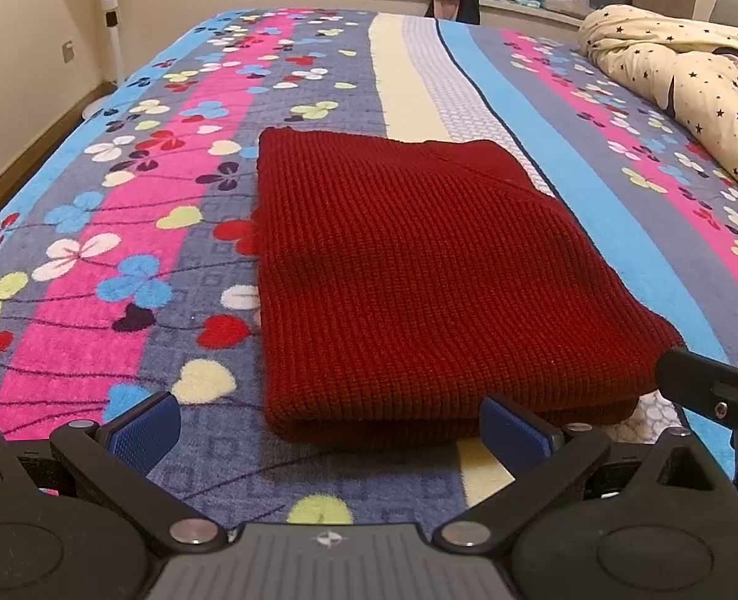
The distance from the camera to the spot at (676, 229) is 50.5 cm.
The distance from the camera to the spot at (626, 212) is 51.4 cm.
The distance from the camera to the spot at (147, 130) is 56.4 cm.
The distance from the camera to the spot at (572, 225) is 31.0 cm.
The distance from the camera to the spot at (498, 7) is 179.1 cm.
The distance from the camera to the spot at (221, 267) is 36.8 cm.
